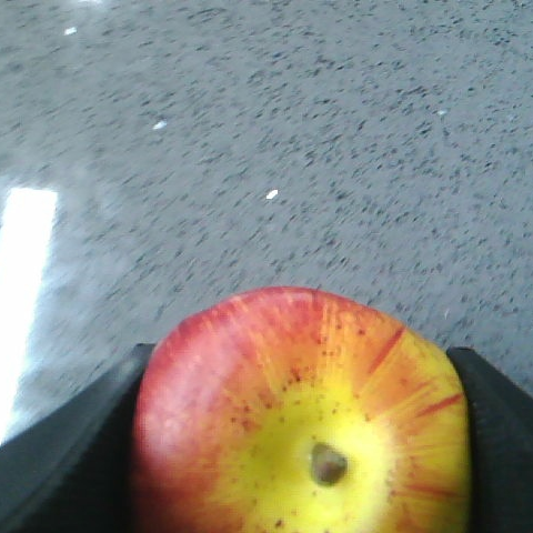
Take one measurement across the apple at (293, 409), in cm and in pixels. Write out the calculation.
Physical span ≈ 5.9 cm
Opposite edges: (137, 409), (466, 409)
Span in pixels = 466 - 137 = 329 px
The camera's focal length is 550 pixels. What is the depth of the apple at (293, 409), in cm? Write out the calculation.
Distance = focal length × physical span / span in pixels = 550 × 5.9 / 329 = 9.9 cm
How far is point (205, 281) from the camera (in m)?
0.240
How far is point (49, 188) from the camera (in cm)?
25.2
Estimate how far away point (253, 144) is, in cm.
25.8
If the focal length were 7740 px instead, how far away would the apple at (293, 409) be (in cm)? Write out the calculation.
Distance = focal length × physical span / span in pixels = 7740 × 5.9 / 329 = 138.8 cm
